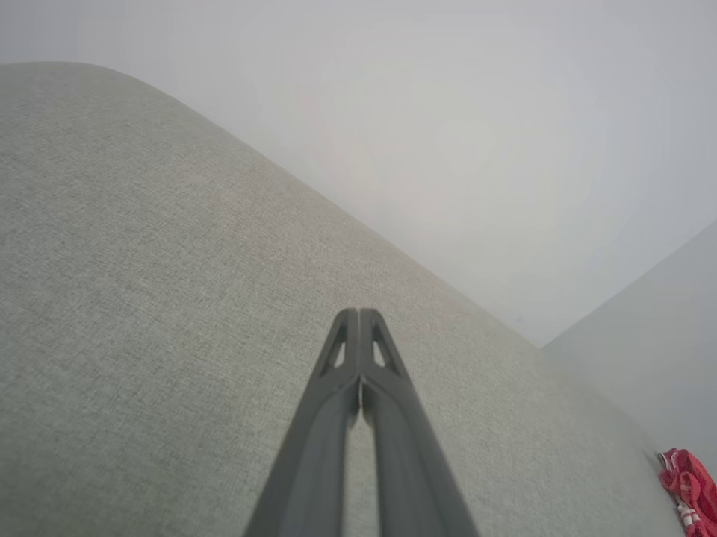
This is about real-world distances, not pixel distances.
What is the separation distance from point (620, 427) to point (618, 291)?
33.4 centimetres

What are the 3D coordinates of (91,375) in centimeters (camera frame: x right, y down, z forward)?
(-12.7, 5.1, 17.0)

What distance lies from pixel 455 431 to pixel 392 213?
496 mm

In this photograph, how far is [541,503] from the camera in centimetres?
28.2

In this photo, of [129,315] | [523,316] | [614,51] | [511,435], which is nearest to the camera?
[129,315]

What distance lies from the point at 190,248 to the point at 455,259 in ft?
1.929

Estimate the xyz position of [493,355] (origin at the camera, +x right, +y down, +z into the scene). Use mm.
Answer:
(157, 101, 414)

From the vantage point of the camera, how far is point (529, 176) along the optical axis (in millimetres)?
654

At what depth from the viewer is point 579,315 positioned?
790 mm

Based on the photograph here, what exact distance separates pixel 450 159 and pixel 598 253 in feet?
1.176

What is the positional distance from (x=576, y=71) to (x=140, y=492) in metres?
0.726

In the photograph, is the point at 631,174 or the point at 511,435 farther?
the point at 631,174

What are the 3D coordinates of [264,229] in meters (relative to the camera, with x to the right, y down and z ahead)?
(-0.083, -0.035, 0.328)

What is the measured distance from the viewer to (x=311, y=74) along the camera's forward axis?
61.3 cm

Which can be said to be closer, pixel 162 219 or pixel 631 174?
pixel 162 219

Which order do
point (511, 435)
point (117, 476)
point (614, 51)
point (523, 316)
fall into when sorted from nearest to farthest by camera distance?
1. point (117, 476)
2. point (511, 435)
3. point (614, 51)
4. point (523, 316)

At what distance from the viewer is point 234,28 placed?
0.592 m

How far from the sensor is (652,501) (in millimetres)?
404

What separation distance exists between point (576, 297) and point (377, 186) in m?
0.492

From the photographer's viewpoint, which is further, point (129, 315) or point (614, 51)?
point (614, 51)

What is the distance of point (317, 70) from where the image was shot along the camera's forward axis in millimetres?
609

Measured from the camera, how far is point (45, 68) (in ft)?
1.143

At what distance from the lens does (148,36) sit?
2.008 feet
